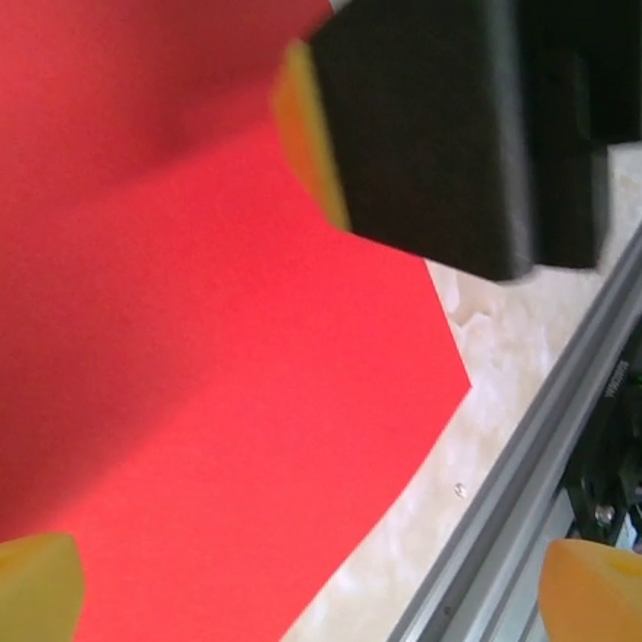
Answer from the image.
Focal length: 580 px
Determine the vertical component, in the gripper camera image, of the red sheet at (123, 346)'s offset from the gripper's pointing line. Up 1.3 cm
Along the gripper's pointing direction, would the red sheet at (123, 346) lie beyond a 3.2 cm advance? (yes/no) Yes
How big is the sideways gap from the hand to the red sheet at (123, 346), and which way? Left 4.6 cm
